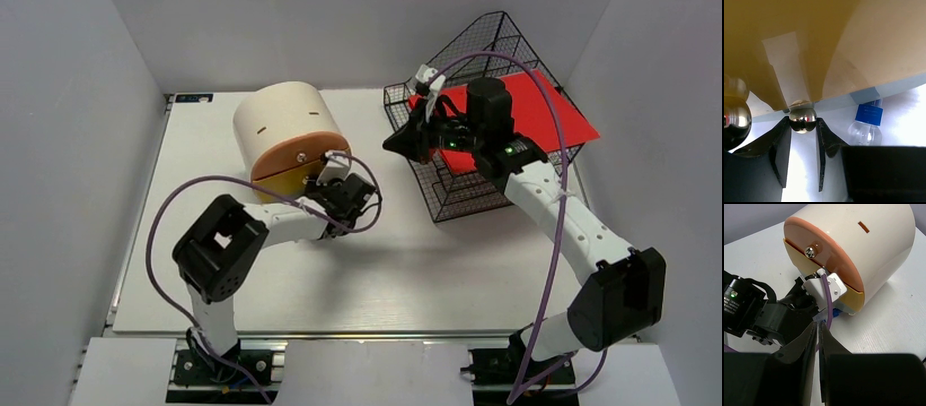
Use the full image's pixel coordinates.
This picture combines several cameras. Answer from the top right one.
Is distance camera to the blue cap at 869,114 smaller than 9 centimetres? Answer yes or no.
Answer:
no
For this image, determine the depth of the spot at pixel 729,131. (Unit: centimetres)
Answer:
7.3
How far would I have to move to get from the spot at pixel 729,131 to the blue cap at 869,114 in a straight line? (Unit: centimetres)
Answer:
11.6
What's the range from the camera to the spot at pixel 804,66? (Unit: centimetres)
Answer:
8.1
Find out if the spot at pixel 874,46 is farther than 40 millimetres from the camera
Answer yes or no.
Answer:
yes
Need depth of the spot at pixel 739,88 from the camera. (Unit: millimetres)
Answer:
82
